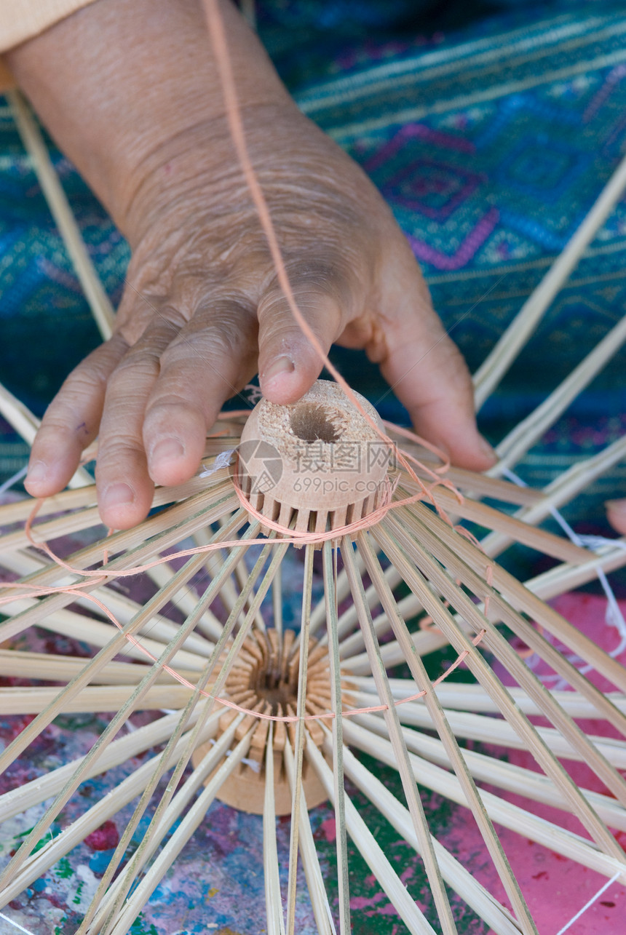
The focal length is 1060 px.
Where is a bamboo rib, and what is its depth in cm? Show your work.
Location: (62, 214)
Endpoints: (12, 91), (111, 334)
Size in pixels = √((111 − 12)² + (334 − 91)²) = 262 px
Actual size ≈ 11.0 cm
Depth = focal length × actual size ÷ size in pixels = 1060 × 11.0 ÷ 262 = 44.5 cm
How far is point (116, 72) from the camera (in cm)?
42.1
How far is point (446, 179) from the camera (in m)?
0.526
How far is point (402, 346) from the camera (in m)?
0.395
